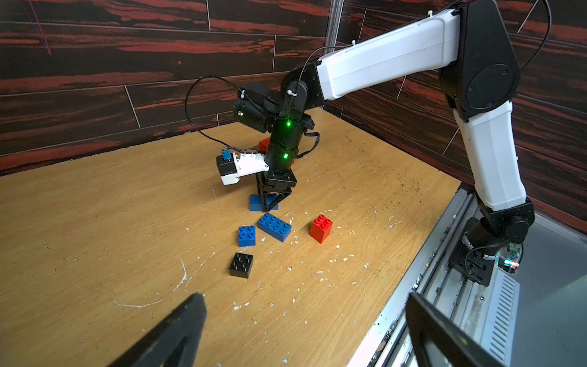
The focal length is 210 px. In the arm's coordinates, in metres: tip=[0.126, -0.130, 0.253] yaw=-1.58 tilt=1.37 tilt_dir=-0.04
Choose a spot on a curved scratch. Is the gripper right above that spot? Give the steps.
Curved scratch: pixel (185, 276)
Going straight down, the gripper lands: below the picture
Error right in the picture ≈ -0.160 m
Error up in the picture ≈ 0.137 m
Picture right, in the arm's axes = (cos(yaw), sin(yaw)) = (cos(-1.58), sin(-1.58)) = (-0.009, -1.000)
Picture up, in the arm's axes = (-sin(yaw), cos(yaw)) = (1.000, -0.009)
Move = error right × picture right + error up × picture up = -0.160 × (-0.009, -1.000) + 0.137 × (1.000, -0.009) = (0.138, 0.159) m
Goal = tip + move = (0.126, -0.130) + (0.138, 0.159) = (0.264, 0.029) m
Length of the move = √(0.138² + 0.159²) = 0.211 m
Lined up (within 0.02 m)? 0.211 ≥ 0.02, so no
